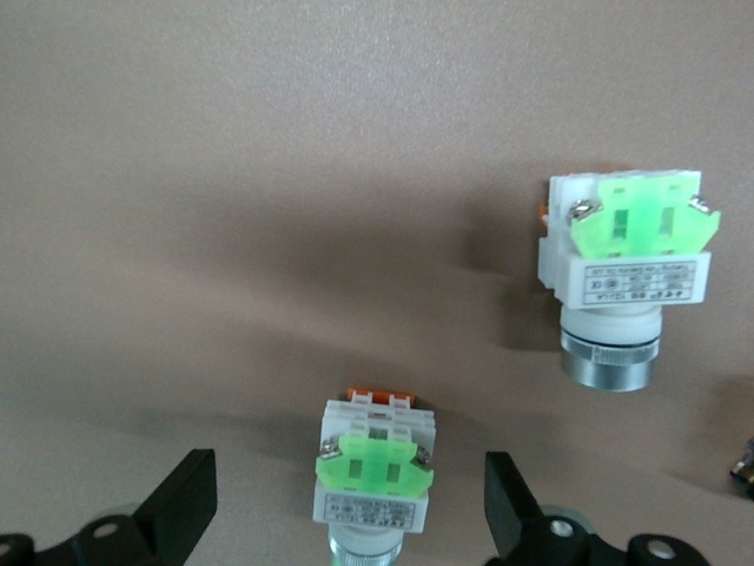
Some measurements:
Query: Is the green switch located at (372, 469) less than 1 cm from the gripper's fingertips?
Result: no
